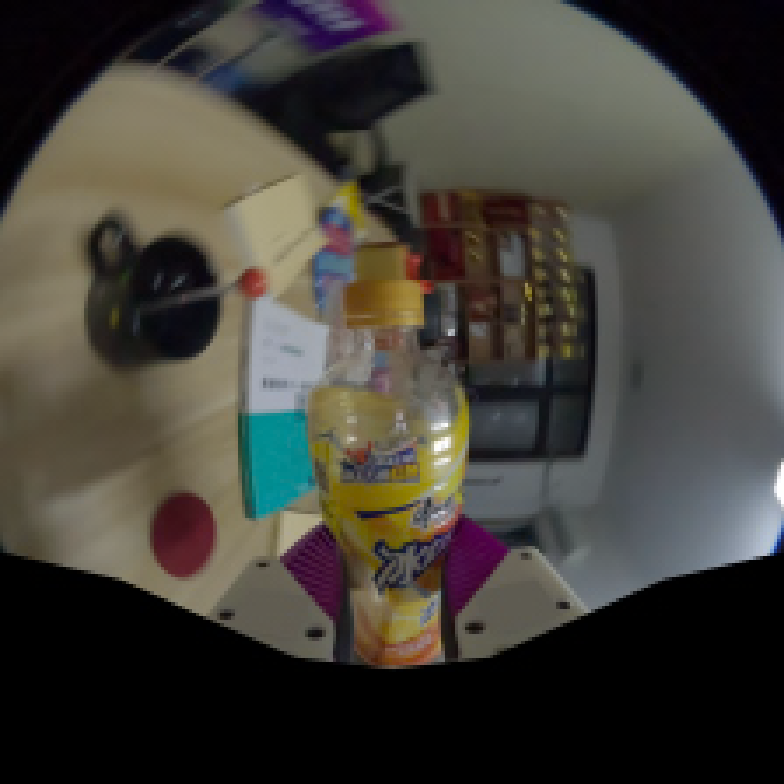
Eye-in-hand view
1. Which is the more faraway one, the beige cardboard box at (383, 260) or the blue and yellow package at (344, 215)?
the beige cardboard box
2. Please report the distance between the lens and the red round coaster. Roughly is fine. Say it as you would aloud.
twenty-two centimetres
